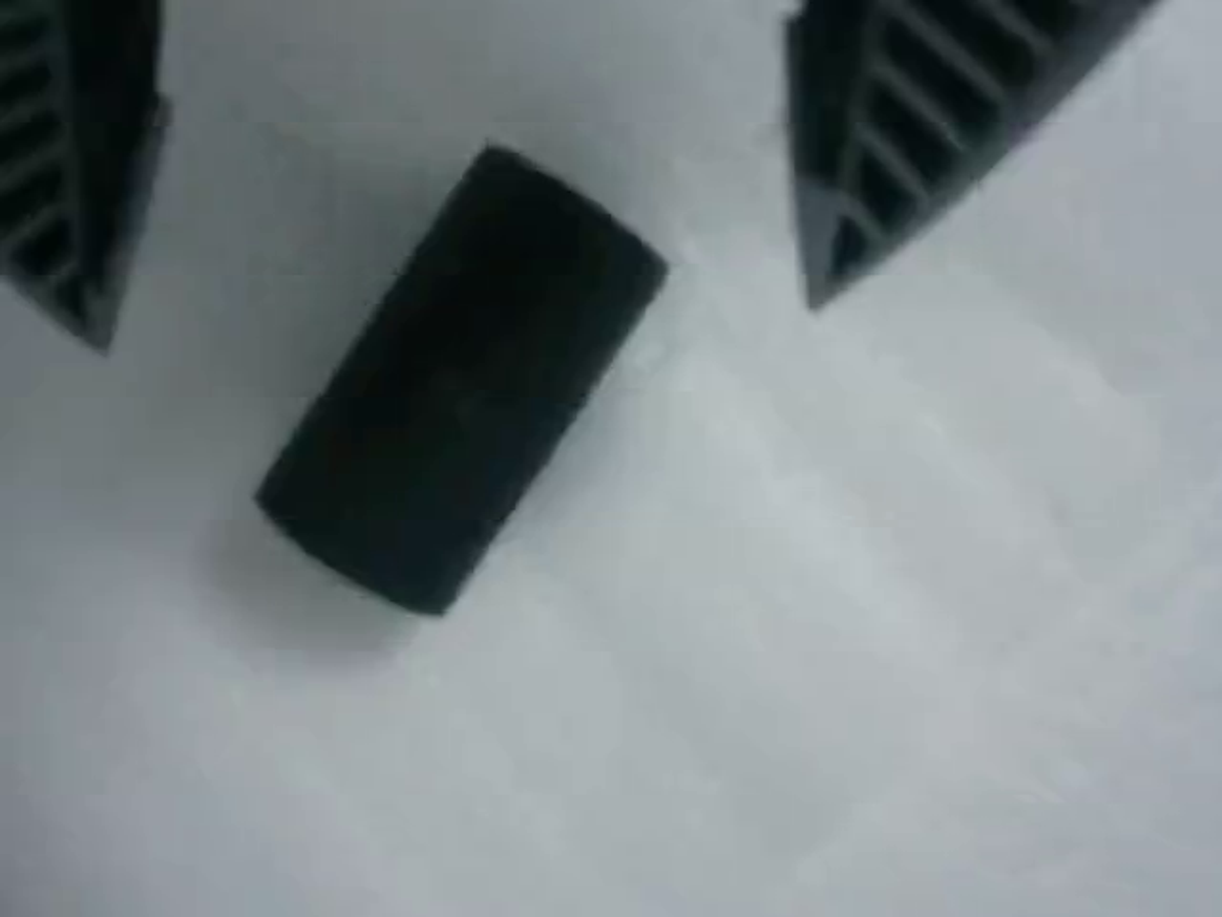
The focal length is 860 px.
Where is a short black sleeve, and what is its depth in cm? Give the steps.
Pixel: (461, 383)
Endpoints: (338, 571), (585, 197)
Span in the image = sqrt((585 - 338)^2 + (571 - 197)^2) = 448 px
Real span: about 6.8 cm
Depth = focal length * real span / span in the image = 860 * 6.8 / 448 = 13.1 cm
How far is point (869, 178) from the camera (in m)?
0.088
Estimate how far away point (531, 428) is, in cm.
13.5
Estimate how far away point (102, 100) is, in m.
0.081
